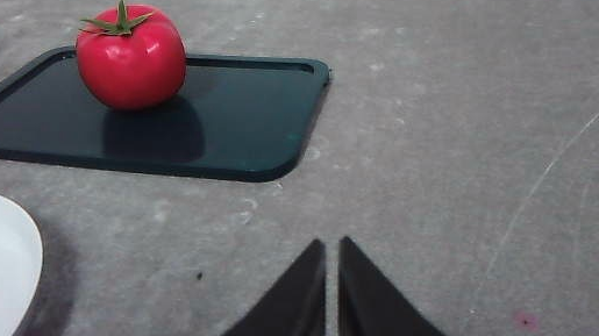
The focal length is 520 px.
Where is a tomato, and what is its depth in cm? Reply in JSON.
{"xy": [129, 58], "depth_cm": 36.7}
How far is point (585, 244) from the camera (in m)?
0.280
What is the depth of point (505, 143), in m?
0.359
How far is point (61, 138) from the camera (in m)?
0.375
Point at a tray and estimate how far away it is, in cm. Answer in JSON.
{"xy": [239, 120], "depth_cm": 39.0}
